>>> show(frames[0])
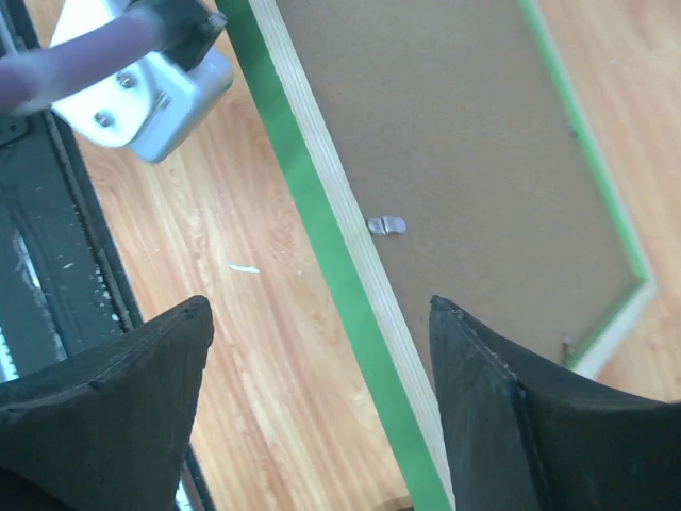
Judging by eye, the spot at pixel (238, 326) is 437 millimetres from the camera.
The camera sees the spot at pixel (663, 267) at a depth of 411 millimetres.
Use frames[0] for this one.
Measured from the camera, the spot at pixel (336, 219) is 174 millimetres away.
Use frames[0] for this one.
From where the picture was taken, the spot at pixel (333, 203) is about 175 millimetres away.
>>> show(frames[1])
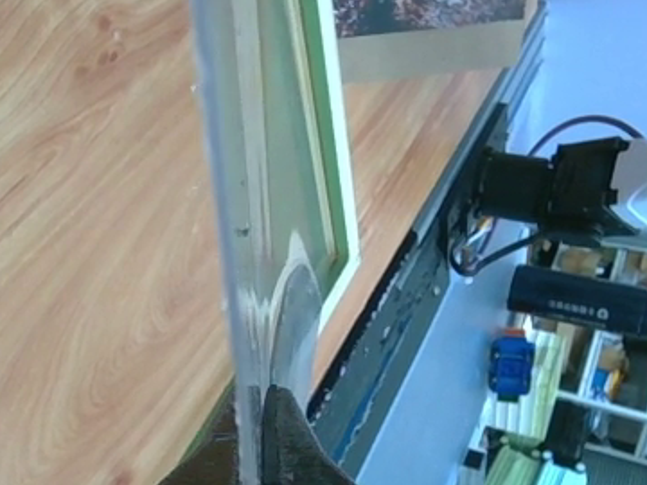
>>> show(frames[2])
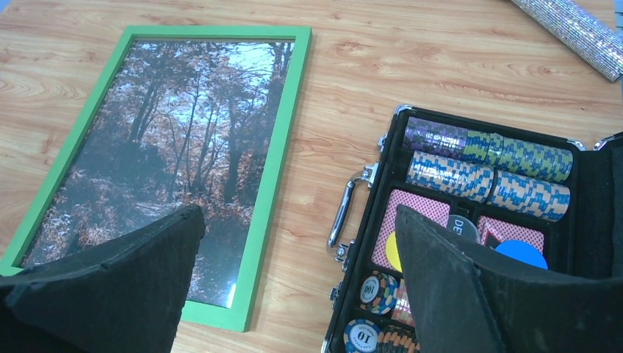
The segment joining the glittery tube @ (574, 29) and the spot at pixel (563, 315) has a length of 524 millimetres.
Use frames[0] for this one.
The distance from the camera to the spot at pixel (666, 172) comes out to 413 millimetres.
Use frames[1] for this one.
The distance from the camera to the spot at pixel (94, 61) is 251 millimetres.
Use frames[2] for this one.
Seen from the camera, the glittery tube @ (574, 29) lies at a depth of 414 millimetres.
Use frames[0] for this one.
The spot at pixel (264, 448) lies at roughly 433 millimetres from the camera.
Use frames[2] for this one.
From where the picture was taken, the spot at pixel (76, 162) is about 456 millimetres away.
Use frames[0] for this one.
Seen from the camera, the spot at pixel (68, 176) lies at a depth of 451 millimetres.
